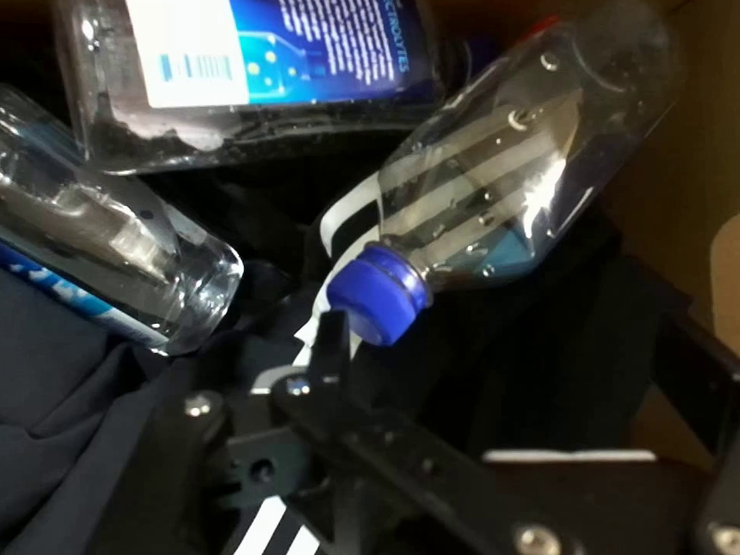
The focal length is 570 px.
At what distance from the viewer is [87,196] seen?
247 mm

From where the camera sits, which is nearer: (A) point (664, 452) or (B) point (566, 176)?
(B) point (566, 176)

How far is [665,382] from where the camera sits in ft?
0.498

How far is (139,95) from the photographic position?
0.174m

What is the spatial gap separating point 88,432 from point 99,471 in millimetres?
15

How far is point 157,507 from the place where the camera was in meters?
0.085

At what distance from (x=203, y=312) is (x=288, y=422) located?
186 mm

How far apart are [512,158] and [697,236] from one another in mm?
109

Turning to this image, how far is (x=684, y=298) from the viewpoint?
0.675 feet

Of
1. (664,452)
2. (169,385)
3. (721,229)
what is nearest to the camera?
(721,229)

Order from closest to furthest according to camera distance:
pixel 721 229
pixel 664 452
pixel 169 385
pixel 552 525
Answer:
pixel 552 525 → pixel 721 229 → pixel 169 385 → pixel 664 452

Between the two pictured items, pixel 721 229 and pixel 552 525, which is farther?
pixel 721 229

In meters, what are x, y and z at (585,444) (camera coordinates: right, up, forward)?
(0.086, -0.066, 0.220)

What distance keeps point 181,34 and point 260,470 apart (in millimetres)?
136

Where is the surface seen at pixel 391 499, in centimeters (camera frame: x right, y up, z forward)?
(0.3, -3.3, 8.4)

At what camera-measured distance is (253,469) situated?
11.5 cm

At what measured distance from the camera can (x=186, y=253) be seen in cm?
27.8

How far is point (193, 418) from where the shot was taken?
0.344ft

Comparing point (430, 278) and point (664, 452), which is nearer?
point (430, 278)

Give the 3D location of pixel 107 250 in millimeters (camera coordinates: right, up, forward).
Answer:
(-113, 11, 251)

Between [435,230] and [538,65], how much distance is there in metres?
0.072

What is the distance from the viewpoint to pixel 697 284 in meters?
0.230

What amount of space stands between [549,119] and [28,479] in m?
0.223
